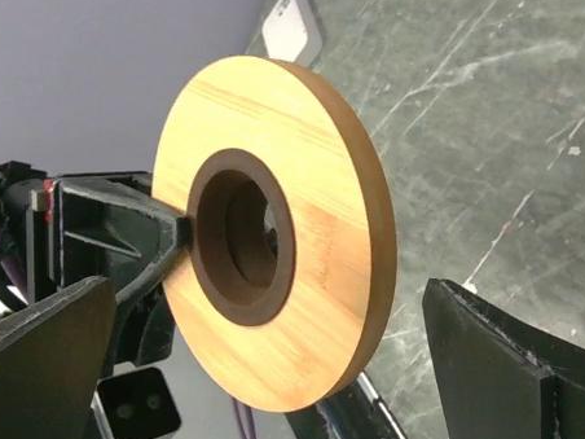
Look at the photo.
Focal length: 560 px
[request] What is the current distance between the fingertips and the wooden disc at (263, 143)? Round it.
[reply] Something like 0.05 m.
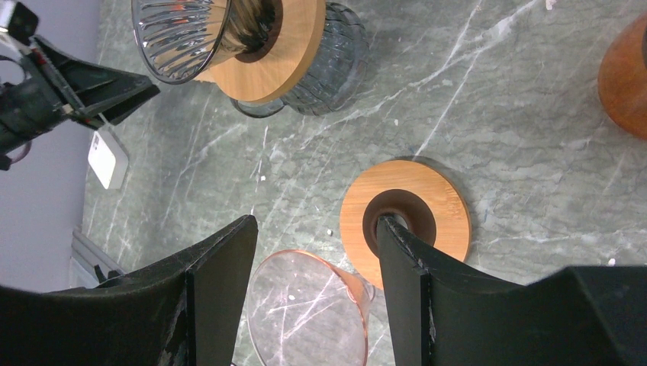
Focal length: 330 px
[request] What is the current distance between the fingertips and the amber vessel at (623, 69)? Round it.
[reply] Something like 0.21 m.
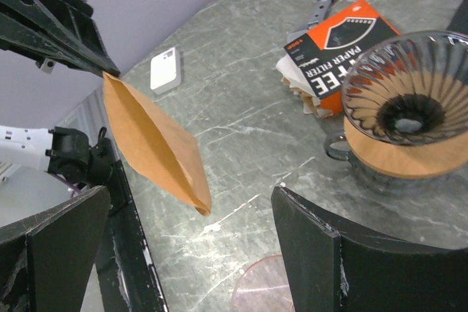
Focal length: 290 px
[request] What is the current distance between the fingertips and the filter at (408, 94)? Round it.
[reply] Something like 0.27 m.
